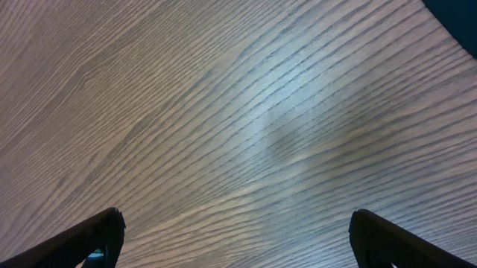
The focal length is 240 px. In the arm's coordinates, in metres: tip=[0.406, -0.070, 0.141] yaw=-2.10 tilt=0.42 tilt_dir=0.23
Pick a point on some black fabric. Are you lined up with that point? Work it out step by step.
Black fabric: at (455, 12)
Spot straight below the gripper: (281, 149)
Error right in the picture ≈ 0.126 m
Error up in the picture ≈ 0.115 m
Picture right, in the arm's axes = (cos(yaw), sin(yaw)) = (cos(-2.10), sin(-2.10)) = (-0.505, -0.863)
Picture up, in the arm's axes = (-sin(yaw), cos(yaw)) = (0.863, -0.505)
Move = error right * picture right + error up * picture up = 0.126 * (-0.505, -0.863) + 0.115 * (0.863, -0.505) = (0.036, -0.167) m
Goal = tip + move = (0.406, -0.070) + (0.036, -0.167) = (0.442, -0.237) m
Length of the move = sqrt(0.036^2 + (-0.167)^2) = 0.171 m
Lined up (within 0.02 m)? 0.171 >= 0.02, so no
